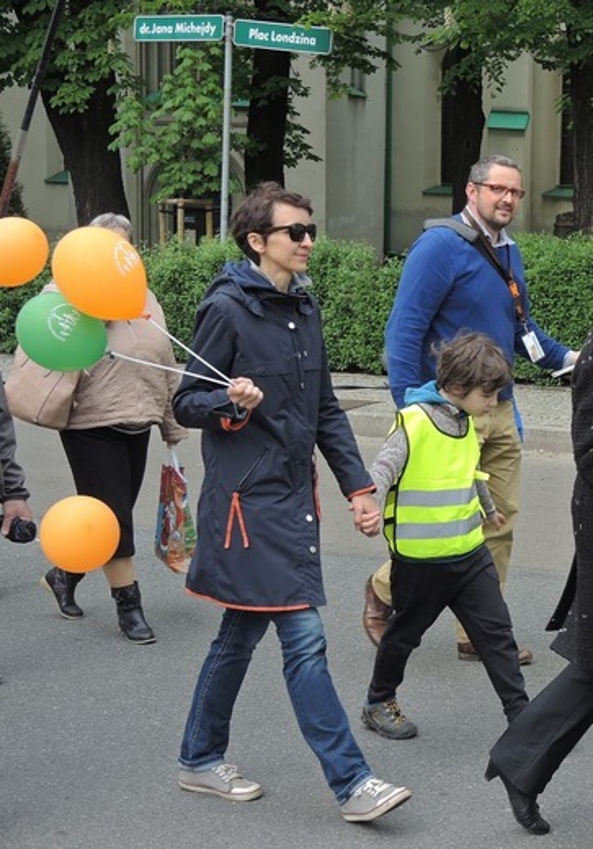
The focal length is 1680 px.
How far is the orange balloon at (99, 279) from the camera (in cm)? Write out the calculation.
Edge pixels: (52, 275), (146, 275)
Physical size ~ 27.5 cm
Size in the image = 146 - 52 = 94 px
Depth = focal length * physical size / size in the image = 1680 * 27.5 / 94 = 491.5 cm
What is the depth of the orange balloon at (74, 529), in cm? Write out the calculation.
Edge pixels: (38, 534), (120, 534)
Physical size ~ 26.0 cm
Size in the image = 120 - 38 = 82 px
Depth = focal length * physical size / size in the image = 1680 * 26.0 / 82 = 532.7 cm
